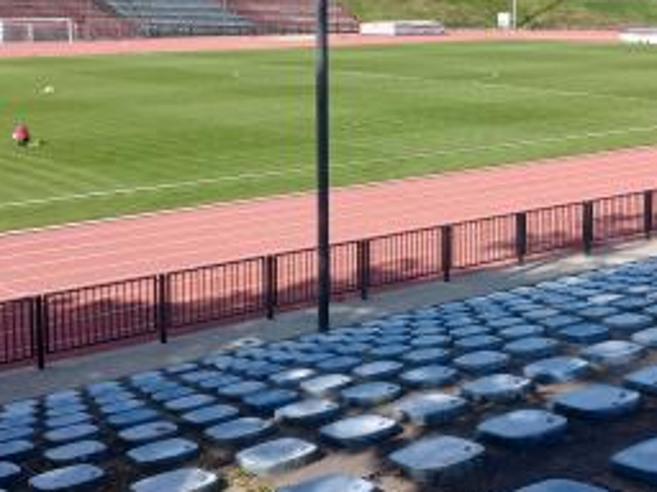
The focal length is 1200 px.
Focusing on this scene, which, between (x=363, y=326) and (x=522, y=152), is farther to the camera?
(x=522, y=152)

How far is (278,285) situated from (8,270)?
18.8ft

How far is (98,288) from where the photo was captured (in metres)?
20.6

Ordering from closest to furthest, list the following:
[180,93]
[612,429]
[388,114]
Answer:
1. [612,429]
2. [388,114]
3. [180,93]

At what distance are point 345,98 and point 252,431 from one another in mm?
42163

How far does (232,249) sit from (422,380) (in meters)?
14.6

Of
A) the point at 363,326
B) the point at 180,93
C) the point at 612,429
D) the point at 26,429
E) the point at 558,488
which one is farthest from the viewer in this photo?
the point at 180,93

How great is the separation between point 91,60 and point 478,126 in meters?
38.6

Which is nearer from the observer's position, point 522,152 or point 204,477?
point 204,477

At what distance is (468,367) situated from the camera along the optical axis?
40.3ft

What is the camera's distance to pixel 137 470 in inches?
391

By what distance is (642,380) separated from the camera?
1020 centimetres

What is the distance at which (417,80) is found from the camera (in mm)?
59748

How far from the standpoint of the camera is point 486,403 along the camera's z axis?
34.5ft

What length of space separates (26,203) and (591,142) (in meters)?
18.4

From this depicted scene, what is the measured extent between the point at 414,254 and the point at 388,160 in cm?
1236

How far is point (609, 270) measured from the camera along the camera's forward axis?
20.6 metres

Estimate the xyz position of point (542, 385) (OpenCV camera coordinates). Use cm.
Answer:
(197, 128, 1105)

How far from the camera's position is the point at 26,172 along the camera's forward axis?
114 ft

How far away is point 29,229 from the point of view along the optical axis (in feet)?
91.0

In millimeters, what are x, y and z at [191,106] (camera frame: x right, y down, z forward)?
(-5730, -5868, 50150)

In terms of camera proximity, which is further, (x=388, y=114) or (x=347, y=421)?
(x=388, y=114)

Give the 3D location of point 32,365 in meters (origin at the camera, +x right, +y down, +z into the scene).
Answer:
(-4.41, 1.75, 18.37)
